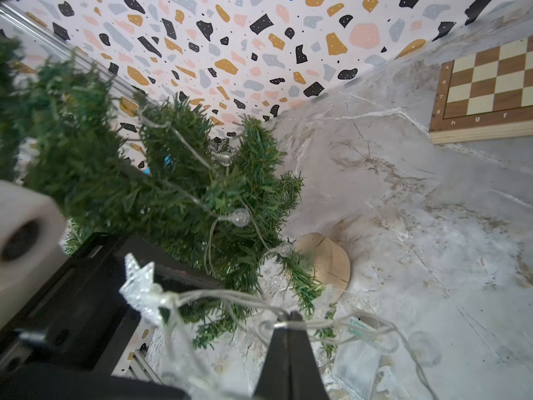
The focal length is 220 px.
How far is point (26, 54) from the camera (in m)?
0.60
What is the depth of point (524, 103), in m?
0.26
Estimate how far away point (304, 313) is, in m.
0.39
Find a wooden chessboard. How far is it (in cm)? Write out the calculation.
Position in the image: (531, 81)
Edge pixels: (518, 40), (528, 134)
Apparent span = sqrt((528 - 518)^2 + (134 - 40)^2) = 95 px
Physical span: about 12.2 cm
Distance from the camera = focal length * physical span / apparent span = 220 * 12.2 / 95 = 28.3 cm
